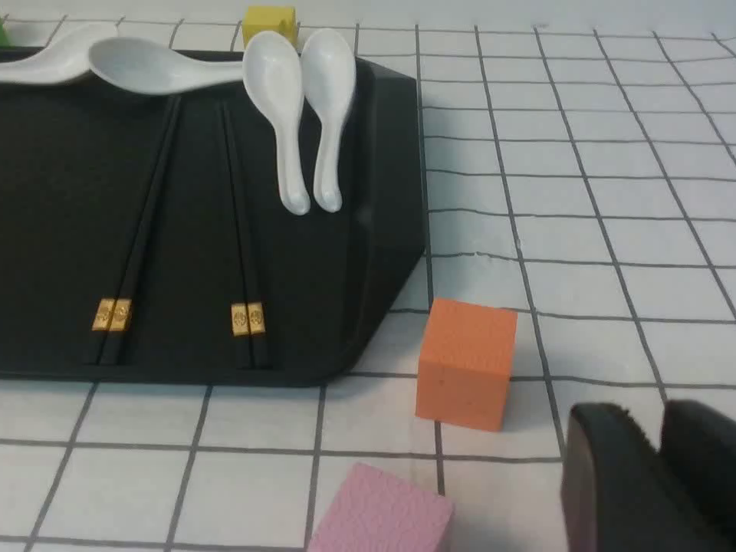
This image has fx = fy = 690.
Q1. Can the camera see the orange cube right now?
A1. Yes

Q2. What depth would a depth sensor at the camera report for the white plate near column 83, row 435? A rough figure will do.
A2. There isn't a white plate in this view.

Q3. Locate the pink cube with one point.
A3. column 381, row 513

